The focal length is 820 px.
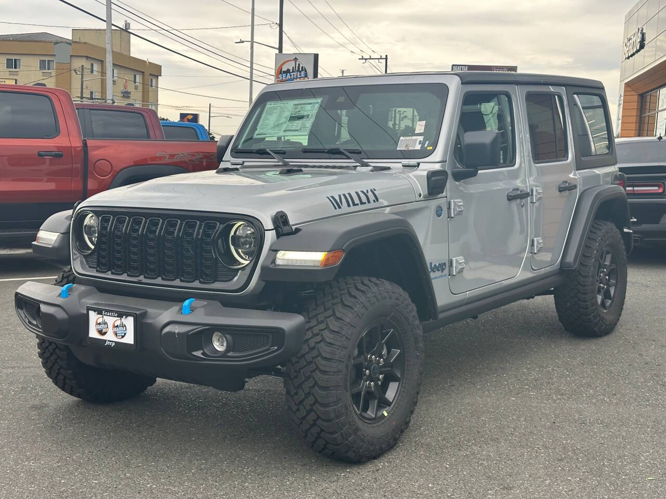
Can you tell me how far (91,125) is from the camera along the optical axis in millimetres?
11062

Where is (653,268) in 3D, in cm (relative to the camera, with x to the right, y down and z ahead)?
(397, 24, 1013)

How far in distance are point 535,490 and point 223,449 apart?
1.47 meters

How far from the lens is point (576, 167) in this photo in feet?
19.4

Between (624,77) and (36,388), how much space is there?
123ft

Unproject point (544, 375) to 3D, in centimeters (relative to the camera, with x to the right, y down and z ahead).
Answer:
(137, 82, 530)

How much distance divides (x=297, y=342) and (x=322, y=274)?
30cm

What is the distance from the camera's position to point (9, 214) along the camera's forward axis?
8.80 meters

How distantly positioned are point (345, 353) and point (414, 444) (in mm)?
789

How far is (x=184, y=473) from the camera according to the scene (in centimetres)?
367

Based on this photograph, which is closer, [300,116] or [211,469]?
[211,469]

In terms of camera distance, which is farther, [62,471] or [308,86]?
[308,86]

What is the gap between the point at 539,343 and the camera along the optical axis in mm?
6156

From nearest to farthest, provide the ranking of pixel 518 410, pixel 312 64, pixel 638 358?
pixel 518 410, pixel 638 358, pixel 312 64

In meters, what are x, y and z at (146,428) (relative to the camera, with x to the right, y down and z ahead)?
(-0.97, 0.93, 4.26)

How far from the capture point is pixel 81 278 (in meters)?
4.00

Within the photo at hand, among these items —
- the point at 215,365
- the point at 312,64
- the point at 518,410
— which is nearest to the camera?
the point at 215,365

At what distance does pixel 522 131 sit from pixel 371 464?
2589mm

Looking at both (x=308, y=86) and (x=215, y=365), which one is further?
(x=308, y=86)

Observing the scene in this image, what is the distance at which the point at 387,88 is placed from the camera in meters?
4.91

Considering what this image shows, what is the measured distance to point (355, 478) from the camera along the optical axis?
3635mm

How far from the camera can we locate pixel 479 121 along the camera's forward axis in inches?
196

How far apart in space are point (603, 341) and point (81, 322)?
411cm
